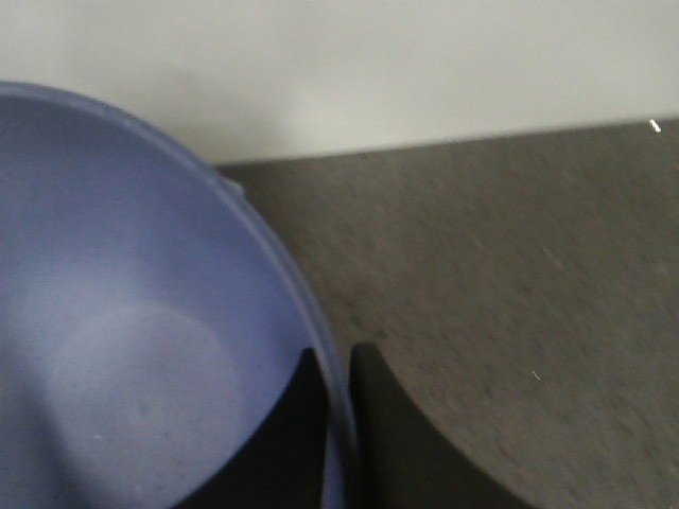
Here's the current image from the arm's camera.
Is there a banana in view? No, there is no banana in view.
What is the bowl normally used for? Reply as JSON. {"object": "bowl", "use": "holding food"}
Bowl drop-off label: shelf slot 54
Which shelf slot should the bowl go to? Shelf slot 54
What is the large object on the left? It is a blue bowl.
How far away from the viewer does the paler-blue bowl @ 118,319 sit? 165 millimeters.
